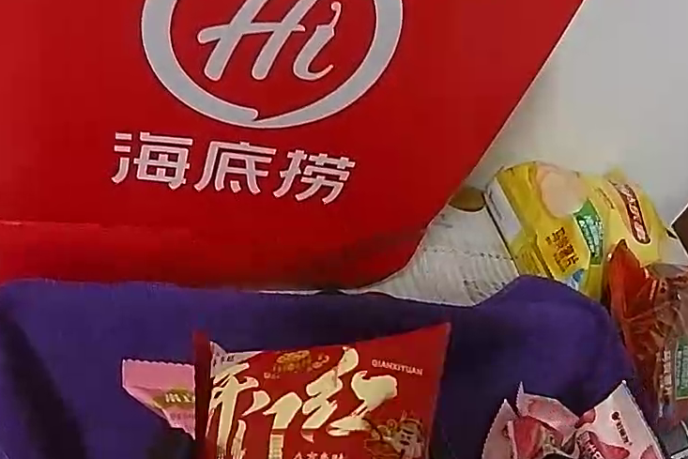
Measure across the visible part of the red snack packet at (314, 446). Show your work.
Actual span ≈ 4.3 cm
Endpoints: (197, 438), (426, 455)
Span in pixels = sqrt((426 - 197)^2 + (455 - 438)^2) = 230 px
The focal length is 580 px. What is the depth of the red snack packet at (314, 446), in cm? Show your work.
Depth = focal length * actual span / span in pixels = 580 * 4.3 / 230 = 10.8 cm
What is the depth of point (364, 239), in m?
0.28
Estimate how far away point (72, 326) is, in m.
0.23
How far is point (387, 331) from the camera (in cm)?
27.8
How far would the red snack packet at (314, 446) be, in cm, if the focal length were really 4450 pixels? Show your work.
Depth = focal length * actual span / span in pixels = 4450 * 4.3 / 230 = 83.2 cm
